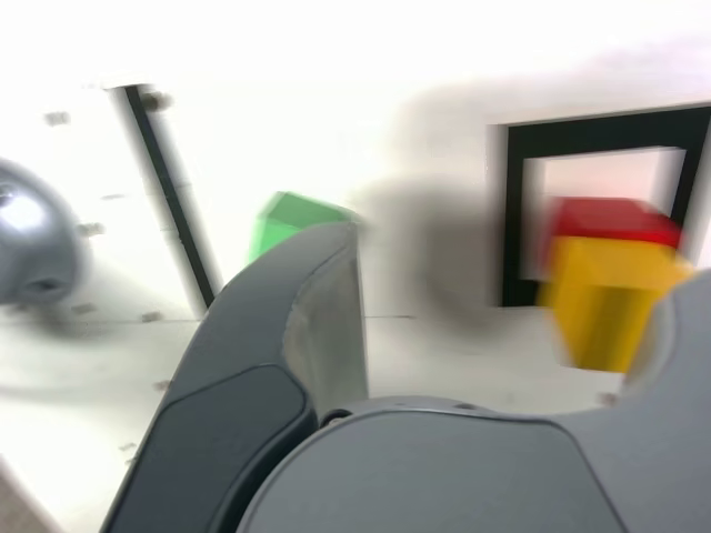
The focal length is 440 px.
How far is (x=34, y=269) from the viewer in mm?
265

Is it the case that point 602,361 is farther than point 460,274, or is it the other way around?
point 460,274

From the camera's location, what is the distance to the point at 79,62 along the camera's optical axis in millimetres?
218

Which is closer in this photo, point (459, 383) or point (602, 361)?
point (602, 361)

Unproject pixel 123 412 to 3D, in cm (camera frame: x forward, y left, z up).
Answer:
(36.1, 19.2, -12.2)

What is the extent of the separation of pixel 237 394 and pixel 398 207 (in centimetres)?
17.8

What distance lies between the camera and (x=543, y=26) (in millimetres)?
184

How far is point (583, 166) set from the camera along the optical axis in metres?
0.210

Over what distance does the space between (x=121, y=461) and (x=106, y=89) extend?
0.336 metres

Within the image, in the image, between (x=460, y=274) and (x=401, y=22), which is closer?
(x=401, y=22)

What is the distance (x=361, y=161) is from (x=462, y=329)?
12.2 cm

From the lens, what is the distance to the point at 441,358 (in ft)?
0.929

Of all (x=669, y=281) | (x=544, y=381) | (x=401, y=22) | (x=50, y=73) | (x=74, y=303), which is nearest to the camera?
(x=669, y=281)

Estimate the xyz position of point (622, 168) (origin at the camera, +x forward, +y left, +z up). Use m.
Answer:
(0.208, -0.131, 0.048)

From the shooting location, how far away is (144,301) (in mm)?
294

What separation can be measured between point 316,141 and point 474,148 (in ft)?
0.261

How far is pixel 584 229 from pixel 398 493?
0.564 feet

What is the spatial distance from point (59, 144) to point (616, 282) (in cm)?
28.5

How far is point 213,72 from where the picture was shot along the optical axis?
0.212 m

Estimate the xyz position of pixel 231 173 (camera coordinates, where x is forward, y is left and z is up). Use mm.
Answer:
(238, 66, 51)

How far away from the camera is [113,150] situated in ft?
0.787

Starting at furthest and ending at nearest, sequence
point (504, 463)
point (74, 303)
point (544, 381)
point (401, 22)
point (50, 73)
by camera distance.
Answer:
point (74, 303) → point (544, 381) → point (50, 73) → point (401, 22) → point (504, 463)

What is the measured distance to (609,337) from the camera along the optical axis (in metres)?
0.163
